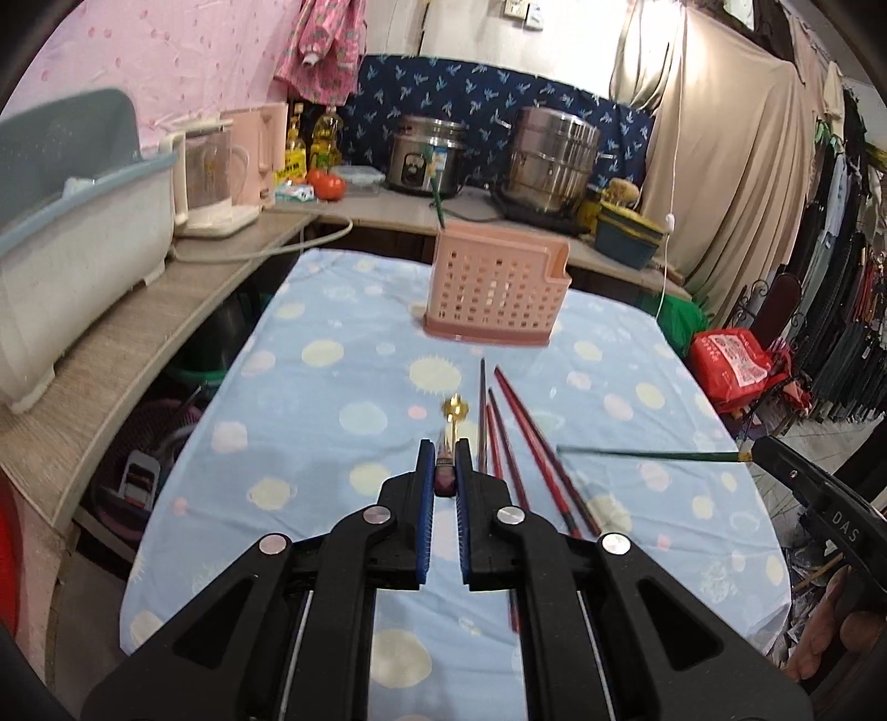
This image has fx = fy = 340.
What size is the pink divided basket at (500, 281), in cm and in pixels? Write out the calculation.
Physical span: about 16.2 cm
Opposite edges: (491, 343), (508, 227)
Apparent span = sqrt((508 - 491)^2 + (343 - 227)^2) = 117 px
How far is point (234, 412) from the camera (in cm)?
30.2
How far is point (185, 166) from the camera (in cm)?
39.4
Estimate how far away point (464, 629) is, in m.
0.19
